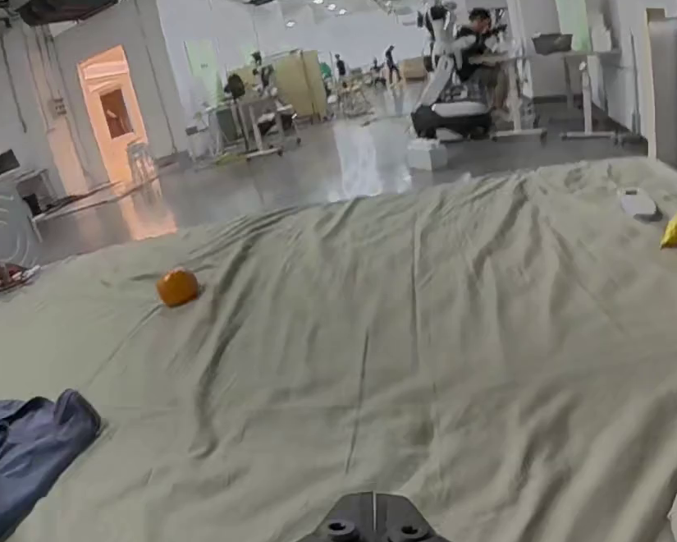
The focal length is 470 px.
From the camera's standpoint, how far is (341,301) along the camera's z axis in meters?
0.653

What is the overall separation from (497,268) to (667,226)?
0.281 m

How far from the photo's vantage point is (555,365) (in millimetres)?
423

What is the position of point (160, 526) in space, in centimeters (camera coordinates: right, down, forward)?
(-16.0, 21.9, 34.9)

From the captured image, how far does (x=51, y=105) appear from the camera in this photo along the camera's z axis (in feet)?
21.418

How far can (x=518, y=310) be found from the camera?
0.526 meters

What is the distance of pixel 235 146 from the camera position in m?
6.512

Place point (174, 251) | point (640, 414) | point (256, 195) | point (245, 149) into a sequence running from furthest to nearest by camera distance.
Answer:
point (245, 149) > point (256, 195) > point (174, 251) > point (640, 414)

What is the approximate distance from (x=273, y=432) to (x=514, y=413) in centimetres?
23.0

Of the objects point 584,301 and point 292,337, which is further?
point 292,337

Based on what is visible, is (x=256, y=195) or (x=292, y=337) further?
(x=256, y=195)

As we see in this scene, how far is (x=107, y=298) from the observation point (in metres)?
0.902

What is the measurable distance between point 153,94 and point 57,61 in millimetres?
2150

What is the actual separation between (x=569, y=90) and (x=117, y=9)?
6605 mm

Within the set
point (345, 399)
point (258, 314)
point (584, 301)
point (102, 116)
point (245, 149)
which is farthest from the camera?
point (102, 116)

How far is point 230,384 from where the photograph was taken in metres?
0.526

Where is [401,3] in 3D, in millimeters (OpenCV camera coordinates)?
(881, -4059, 6299)

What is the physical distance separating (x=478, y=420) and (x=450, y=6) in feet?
13.468

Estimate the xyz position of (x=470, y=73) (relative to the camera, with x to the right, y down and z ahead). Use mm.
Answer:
(1207, -1871, 4019)

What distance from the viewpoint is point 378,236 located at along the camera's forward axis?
854mm

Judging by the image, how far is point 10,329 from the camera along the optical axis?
0.912m

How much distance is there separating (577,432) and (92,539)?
443 millimetres
